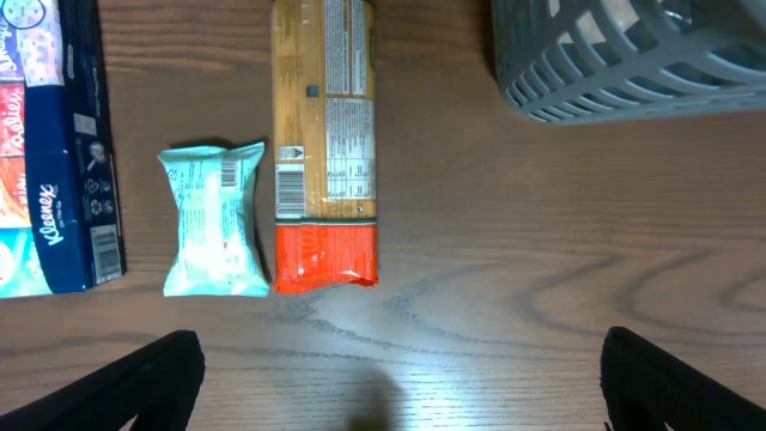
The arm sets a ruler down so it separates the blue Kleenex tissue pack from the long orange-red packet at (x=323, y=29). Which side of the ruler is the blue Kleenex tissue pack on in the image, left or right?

left

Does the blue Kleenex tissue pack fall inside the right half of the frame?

no

